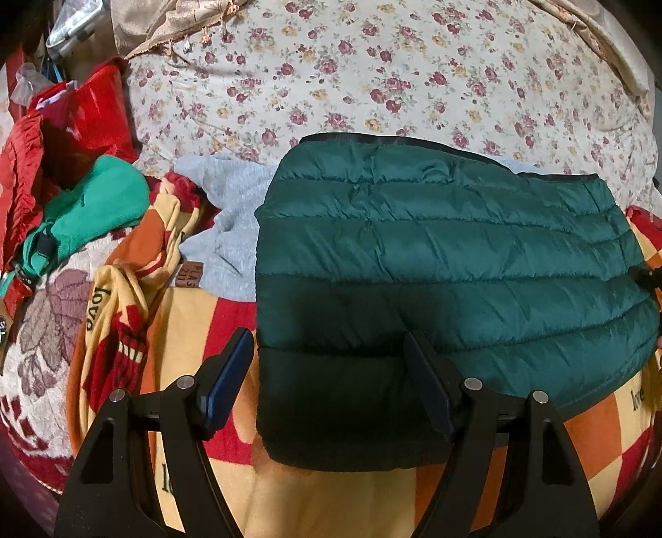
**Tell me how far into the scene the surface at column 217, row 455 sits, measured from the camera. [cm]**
14 cm

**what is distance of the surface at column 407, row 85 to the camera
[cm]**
31 cm

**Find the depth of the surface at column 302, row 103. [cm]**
35 cm

